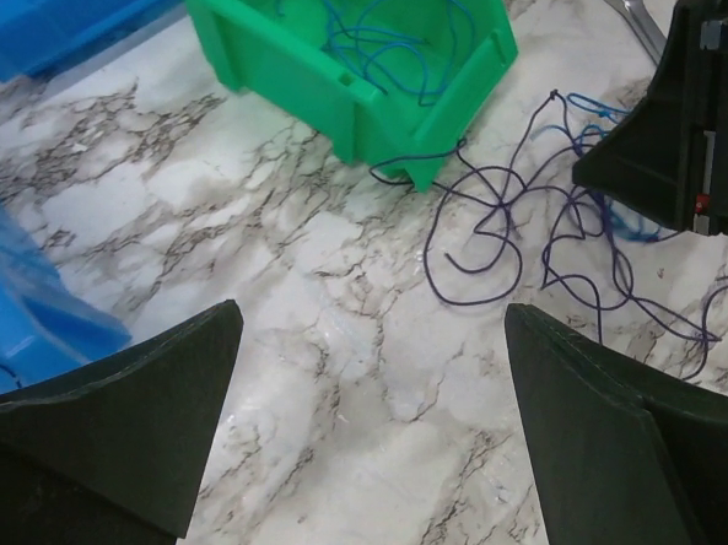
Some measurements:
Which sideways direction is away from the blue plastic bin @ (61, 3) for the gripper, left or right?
Right
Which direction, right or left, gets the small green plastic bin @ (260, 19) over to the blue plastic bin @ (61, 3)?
Left
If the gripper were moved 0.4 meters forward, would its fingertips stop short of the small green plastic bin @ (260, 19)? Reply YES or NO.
NO
